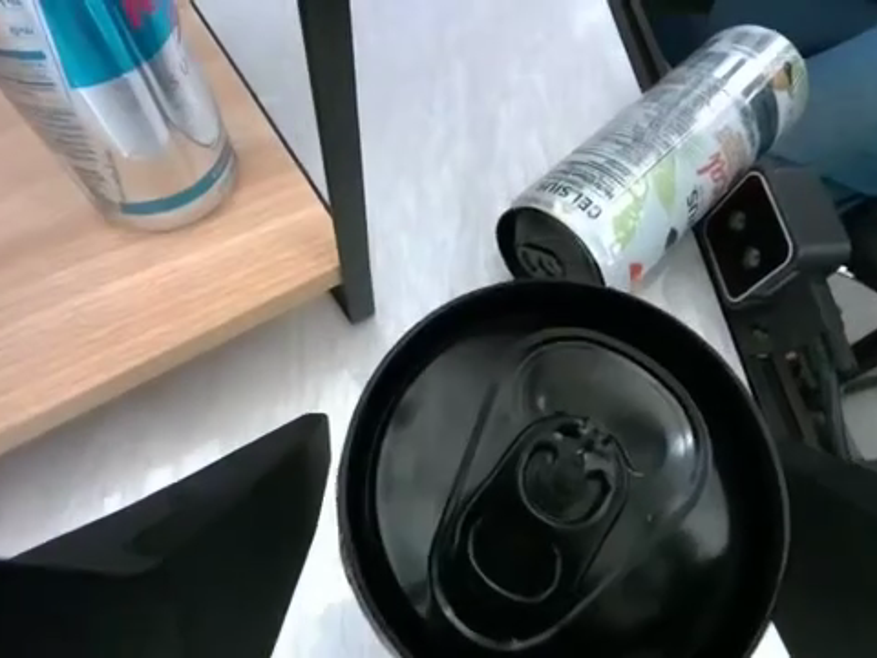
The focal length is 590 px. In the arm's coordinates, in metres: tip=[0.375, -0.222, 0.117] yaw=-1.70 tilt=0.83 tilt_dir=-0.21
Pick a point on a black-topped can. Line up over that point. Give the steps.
Black-topped can: pixel (574, 439)
Going straight down, the gripper lands at: (514, 437)
Gap right in the image ≈ 0.001 m
Gap up in the image ≈ -0.011 m
Image right, in the arm's axes = (cos(yaw), sin(yaw)) = (cos(-1.70), sin(-1.70)) = (-0.129, -0.992)
Image up, in the arm's axes = (-sin(yaw), cos(yaw)) = (0.992, -0.129)
Move = gap right · image right + gap up · image up = 0.001 · (-0.129, -0.992) + (-0.011) · (0.992, -0.129) = (-0.011, 0.000) m
New position = tip + move = (0.375, -0.222) + (-0.011, 0.000) = (0.364, -0.222) m
Distance to move = √((-0.011)² + 0.000²) = 0.011 m
Lined up to begin with (within 0.02 m)? 0.011 < 0.02, so yes
